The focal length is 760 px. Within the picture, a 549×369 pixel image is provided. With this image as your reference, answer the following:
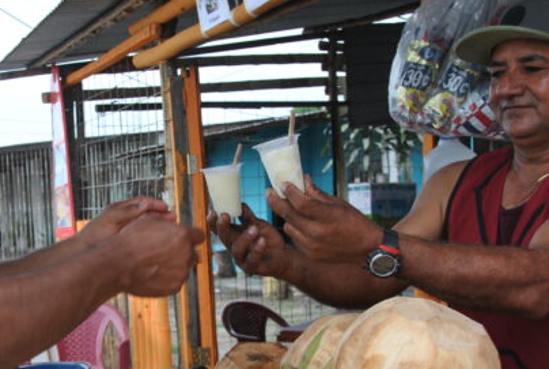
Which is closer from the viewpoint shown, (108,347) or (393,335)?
(393,335)

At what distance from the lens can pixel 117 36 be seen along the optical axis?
693cm

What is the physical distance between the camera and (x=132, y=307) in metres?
6.60

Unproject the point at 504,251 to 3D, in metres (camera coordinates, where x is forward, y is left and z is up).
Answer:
(1.88, -0.54, -0.16)

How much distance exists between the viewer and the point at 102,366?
539 cm

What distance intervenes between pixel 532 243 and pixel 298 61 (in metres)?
5.39

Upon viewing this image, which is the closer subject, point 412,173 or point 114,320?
point 114,320

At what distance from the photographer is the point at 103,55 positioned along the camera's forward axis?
6937 mm

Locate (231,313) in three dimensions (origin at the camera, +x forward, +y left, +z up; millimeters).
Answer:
(5694, 324, -978)

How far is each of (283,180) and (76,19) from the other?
4.65m

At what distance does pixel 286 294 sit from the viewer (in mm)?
13108

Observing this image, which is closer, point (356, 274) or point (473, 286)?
point (473, 286)

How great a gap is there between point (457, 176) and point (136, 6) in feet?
12.1

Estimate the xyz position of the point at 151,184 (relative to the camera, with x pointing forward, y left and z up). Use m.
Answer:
(6.89, 1.13, 0.00)

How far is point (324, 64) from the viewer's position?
7.29 m

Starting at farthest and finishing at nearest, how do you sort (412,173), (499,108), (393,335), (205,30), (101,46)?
1. (412,173)
2. (101,46)
3. (205,30)
4. (499,108)
5. (393,335)

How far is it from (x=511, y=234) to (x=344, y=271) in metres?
0.54

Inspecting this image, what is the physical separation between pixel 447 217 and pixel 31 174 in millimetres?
13844

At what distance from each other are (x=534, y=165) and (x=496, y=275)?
0.61 meters

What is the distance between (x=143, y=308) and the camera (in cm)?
629

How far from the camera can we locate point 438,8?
2.87 meters

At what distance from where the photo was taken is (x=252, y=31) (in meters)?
6.45

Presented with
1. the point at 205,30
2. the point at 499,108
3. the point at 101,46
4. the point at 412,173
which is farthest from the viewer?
the point at 412,173
